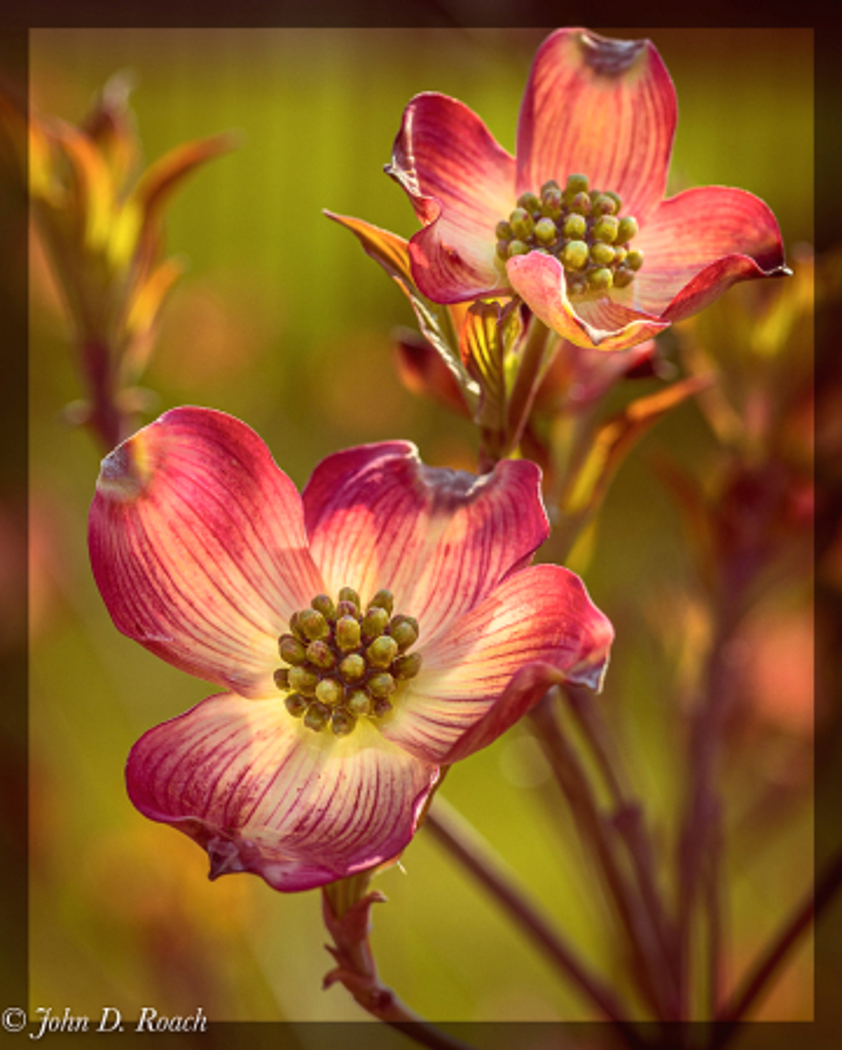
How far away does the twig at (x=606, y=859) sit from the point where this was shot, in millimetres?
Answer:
Around 207 mm.
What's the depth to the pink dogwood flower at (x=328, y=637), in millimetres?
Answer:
Around 189 mm.
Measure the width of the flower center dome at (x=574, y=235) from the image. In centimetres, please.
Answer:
Around 1.6 cm.
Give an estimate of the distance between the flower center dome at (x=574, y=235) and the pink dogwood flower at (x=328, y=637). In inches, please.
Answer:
Around 2.2 in.
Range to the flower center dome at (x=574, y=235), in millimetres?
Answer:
Around 188 mm.
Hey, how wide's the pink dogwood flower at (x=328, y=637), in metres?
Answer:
Around 0.056 m.
